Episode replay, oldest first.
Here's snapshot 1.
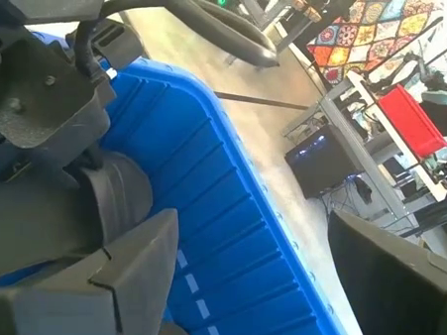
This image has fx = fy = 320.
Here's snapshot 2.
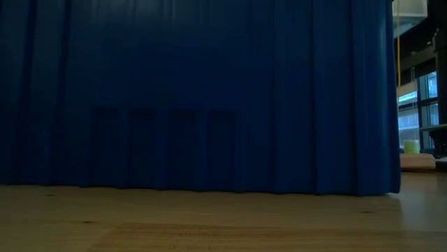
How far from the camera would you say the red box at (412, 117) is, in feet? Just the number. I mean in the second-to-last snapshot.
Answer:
8.1
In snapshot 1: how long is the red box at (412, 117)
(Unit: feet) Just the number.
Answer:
1.9
